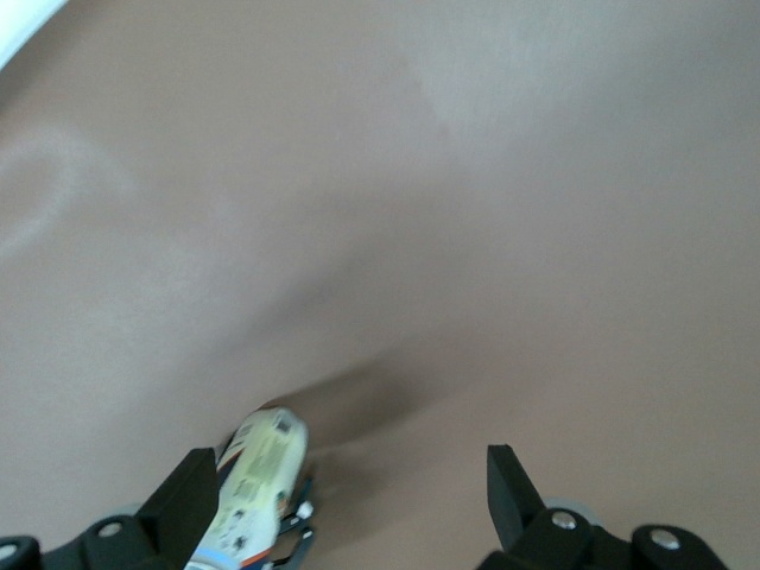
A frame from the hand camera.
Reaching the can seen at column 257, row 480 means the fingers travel 9.4 cm left, 13.0 cm down and 21.2 cm forward.
